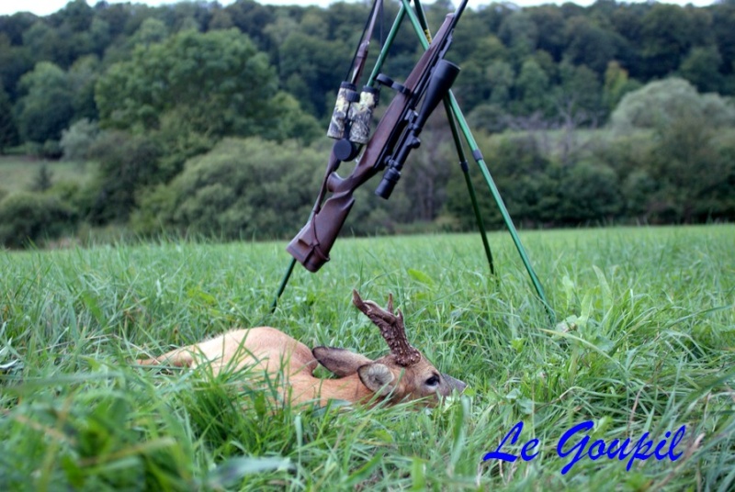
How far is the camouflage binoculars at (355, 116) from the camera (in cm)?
329.4
